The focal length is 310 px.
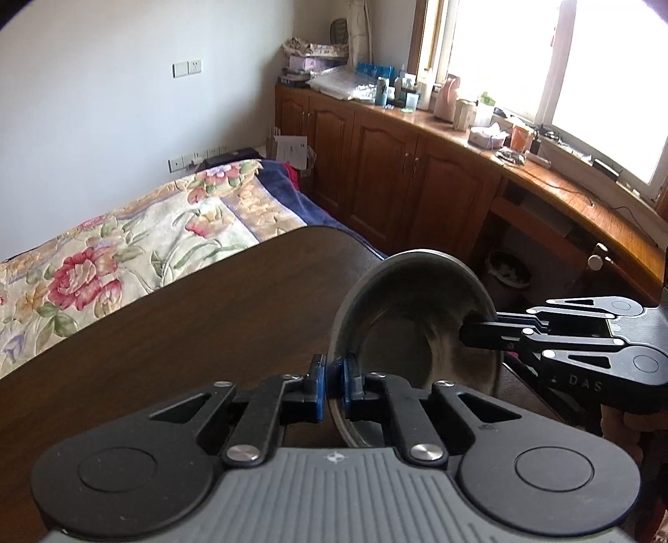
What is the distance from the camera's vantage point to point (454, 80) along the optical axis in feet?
3.502

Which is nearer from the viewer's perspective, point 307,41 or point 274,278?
point 274,278

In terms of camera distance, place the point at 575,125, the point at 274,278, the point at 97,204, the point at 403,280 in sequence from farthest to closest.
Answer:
the point at 97,204 → the point at 575,125 → the point at 274,278 → the point at 403,280

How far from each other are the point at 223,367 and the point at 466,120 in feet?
4.457

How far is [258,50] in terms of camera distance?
4.759 ft

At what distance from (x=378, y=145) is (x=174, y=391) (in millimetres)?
1392

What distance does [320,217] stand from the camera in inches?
40.87

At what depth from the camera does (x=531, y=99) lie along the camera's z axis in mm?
1076

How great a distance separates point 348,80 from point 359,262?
156.0 cm

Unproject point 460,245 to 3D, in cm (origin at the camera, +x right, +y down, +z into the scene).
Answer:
(51.6, -17.4, 121.0)

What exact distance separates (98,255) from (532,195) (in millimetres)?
1527

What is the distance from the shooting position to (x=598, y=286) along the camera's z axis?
42.2 centimetres

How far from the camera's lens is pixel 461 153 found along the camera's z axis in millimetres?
1025

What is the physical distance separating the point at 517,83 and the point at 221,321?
1.667 metres

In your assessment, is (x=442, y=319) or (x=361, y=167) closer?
(x=442, y=319)

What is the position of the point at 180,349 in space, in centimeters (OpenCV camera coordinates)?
(-11.7, 4.6, 20.6)

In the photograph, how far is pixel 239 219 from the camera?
37.17 inches

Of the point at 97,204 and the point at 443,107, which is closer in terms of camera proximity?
the point at 443,107

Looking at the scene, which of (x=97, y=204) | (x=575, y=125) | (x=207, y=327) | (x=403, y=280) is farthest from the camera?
(x=97, y=204)

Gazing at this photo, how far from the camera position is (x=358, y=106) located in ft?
4.269

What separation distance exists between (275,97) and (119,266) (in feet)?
5.194

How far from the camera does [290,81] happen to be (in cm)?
158.6

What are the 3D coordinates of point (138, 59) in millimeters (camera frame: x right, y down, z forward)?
(-1065, -1222, 1049)
